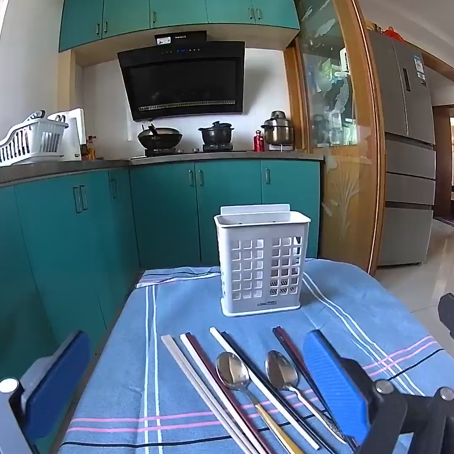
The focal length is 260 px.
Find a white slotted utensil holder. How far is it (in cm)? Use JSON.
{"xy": [262, 265], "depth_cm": 39.5}
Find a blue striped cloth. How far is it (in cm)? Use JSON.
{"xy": [120, 395], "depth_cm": 27.5}
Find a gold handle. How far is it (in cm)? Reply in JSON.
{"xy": [234, 376], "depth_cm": 28.4}
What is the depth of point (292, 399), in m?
0.25
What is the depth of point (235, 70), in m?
1.56
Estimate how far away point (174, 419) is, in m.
0.24
